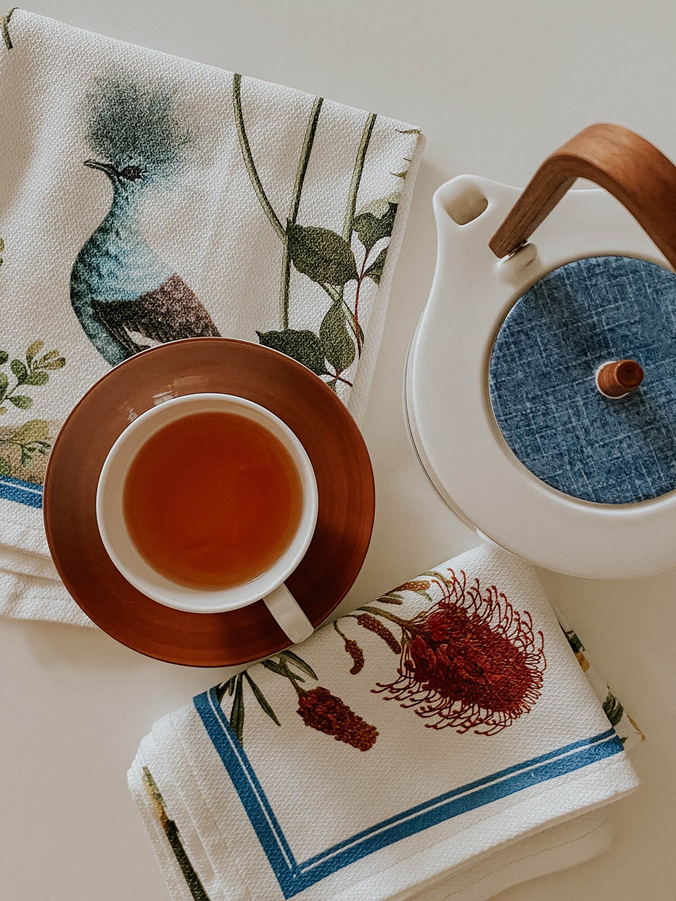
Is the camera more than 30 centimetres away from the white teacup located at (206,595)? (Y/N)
Y

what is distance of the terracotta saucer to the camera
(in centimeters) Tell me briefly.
It's roughly 40.2 centimetres from the lens.

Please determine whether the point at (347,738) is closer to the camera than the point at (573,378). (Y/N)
N

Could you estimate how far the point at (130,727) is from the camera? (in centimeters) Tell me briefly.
It's 44.0 centimetres away.

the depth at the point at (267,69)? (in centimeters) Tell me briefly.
Estimated at 44.8 centimetres.

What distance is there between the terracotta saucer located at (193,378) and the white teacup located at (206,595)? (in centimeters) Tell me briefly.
Somewhere around 9.6 centimetres.

